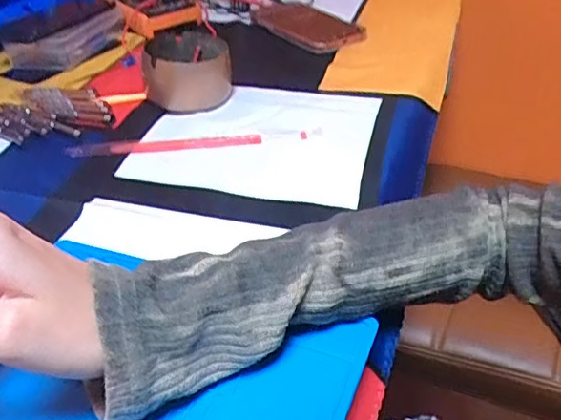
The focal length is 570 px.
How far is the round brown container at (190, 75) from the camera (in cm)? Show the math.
Edge pixels: (142, 72), (232, 72)
Actual size ≈ 9.0 cm
Apparent size = 232 - 142 = 90 px
Depth = focal length * actual size / apparent size = 570 * 9.0 / 90 = 57.0 cm
